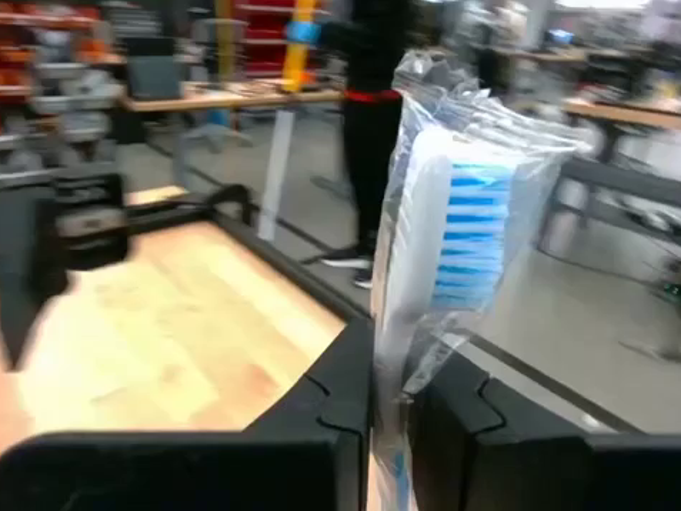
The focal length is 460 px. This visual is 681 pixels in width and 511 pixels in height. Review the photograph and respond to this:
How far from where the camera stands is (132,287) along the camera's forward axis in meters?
0.56

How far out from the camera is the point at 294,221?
112.57 inches

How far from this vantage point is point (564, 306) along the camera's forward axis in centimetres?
210.9

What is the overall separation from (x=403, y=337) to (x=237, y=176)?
144.90 inches

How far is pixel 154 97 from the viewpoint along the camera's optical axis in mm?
2131

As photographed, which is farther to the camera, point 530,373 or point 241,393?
point 530,373

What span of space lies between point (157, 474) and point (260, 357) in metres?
0.43

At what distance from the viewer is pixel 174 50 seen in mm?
2151

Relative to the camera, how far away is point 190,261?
621 mm

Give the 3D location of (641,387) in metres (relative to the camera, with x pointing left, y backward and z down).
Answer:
(-1.077, -1.635, 0.472)

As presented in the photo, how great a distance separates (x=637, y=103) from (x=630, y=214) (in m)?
0.67

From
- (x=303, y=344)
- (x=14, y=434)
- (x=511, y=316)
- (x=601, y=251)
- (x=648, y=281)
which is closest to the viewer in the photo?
(x=14, y=434)

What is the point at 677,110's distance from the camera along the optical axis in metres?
1.98

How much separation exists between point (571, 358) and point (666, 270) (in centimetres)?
103.3

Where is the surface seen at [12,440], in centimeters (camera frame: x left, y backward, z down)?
(25.7, -35.1, 14.4)

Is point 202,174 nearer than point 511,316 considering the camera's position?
No

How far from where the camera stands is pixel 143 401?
39.3cm

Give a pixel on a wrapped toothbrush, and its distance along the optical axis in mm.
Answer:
(456, 226), 75 mm
